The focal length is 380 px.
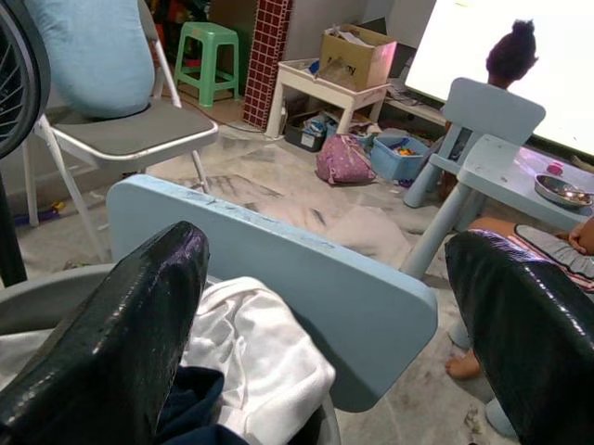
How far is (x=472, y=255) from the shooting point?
0.092 metres

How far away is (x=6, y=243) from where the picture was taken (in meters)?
0.709

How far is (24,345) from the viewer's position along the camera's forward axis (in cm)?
33.9

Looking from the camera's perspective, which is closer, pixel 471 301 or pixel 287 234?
pixel 471 301

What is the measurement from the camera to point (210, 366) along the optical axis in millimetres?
335

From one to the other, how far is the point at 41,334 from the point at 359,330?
1.028 ft

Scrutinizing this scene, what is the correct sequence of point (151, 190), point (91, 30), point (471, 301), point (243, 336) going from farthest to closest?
point (91, 30) → point (151, 190) → point (243, 336) → point (471, 301)

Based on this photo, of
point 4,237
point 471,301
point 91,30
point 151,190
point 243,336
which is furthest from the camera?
point 91,30

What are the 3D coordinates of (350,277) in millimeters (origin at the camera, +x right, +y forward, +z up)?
(55, 381, -61)

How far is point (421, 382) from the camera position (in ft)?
3.535

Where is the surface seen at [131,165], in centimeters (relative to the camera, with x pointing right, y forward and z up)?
(-41.5, 93.2, 13.2)

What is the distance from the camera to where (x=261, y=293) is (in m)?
0.365

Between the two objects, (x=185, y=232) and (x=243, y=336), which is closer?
(x=185, y=232)

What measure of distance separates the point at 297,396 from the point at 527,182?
124.4 centimetres

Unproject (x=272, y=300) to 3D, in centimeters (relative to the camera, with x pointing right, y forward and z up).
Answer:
(-2.4, 35.7, -7.9)

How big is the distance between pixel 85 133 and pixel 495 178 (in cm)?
120.3

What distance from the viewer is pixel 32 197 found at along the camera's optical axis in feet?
3.886

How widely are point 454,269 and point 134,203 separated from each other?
40.5cm

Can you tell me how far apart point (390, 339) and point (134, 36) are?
3.556 ft

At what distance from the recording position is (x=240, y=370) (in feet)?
1.039

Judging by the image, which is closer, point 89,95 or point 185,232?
point 185,232

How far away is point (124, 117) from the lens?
108.7 centimetres

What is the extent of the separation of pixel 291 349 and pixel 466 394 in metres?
0.991
